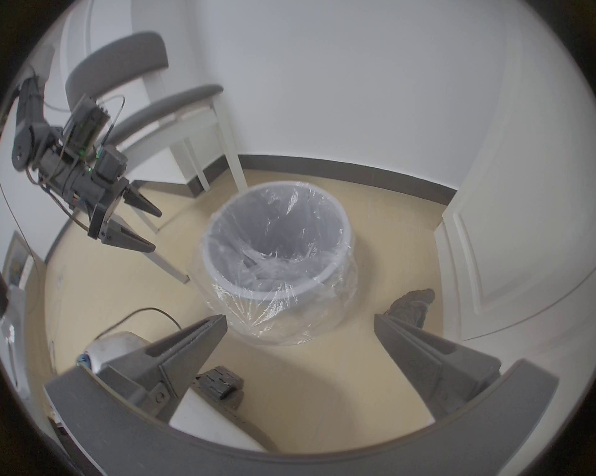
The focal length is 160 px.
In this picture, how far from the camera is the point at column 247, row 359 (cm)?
Its depth is about 31.5 cm.
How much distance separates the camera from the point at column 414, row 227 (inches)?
The camera is 20.2 in from the point at column 414, row 227.
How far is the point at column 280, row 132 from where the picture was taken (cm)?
Maybe 62.4 cm.
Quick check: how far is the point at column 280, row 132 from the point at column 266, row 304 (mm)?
I'd say 706 mm.
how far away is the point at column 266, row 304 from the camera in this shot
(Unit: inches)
Close to 6.8 in.
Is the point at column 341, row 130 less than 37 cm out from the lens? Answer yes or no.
no
